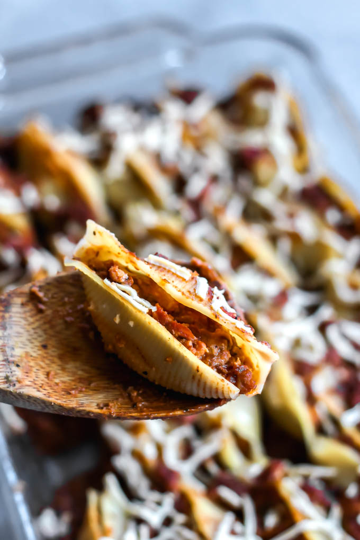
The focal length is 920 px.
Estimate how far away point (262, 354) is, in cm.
23.1
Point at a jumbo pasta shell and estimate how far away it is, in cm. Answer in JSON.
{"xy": [154, 334], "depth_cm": 23.2}
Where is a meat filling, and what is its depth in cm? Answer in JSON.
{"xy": [188, 327], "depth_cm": 23.7}
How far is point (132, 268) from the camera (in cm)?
23.4
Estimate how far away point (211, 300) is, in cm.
23.1
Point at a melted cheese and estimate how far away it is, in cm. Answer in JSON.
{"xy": [170, 266], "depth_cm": 23.4}
